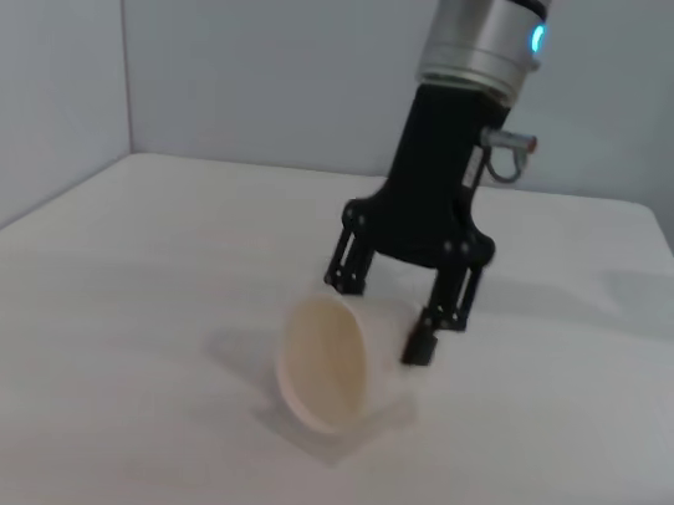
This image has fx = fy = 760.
width of the pale white cup (inches): 2.8
the pale white cup z-depth (inches): 16.8
